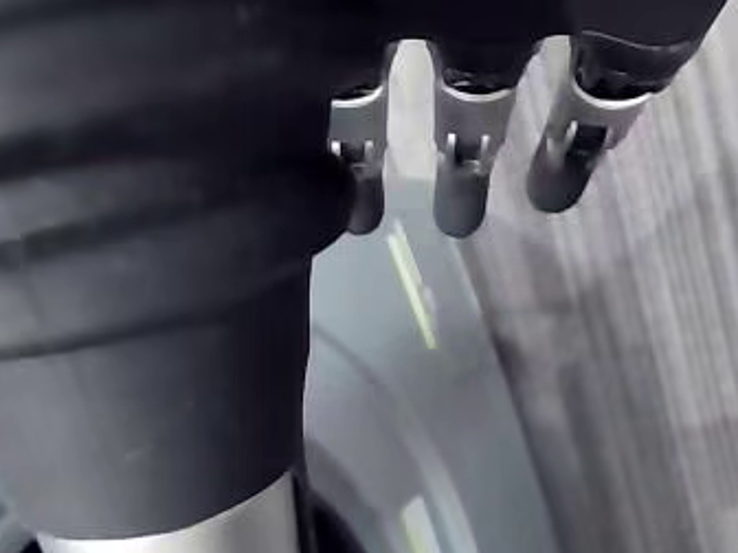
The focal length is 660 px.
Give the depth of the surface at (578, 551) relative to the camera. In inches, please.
Approximately 24.1 in.
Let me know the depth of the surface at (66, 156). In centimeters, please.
Depth: 5.2 cm.
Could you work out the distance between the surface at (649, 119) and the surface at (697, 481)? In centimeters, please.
They're about 30.4 cm apart.
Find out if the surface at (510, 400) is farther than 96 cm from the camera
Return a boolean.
false
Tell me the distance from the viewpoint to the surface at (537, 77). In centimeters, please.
Close to 58.4 cm.
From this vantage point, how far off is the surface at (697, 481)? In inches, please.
The surface at (697, 481) sits about 22.0 in away.
